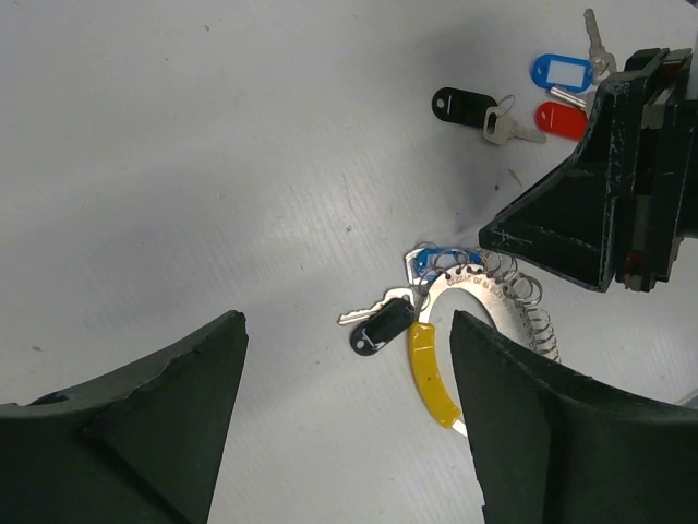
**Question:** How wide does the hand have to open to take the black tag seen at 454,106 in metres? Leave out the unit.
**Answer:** 0.022

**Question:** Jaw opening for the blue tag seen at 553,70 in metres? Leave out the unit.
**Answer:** 0.020

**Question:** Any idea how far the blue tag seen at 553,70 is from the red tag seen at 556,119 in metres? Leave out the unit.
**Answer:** 0.034

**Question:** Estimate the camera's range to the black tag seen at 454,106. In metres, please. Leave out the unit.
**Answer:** 0.285

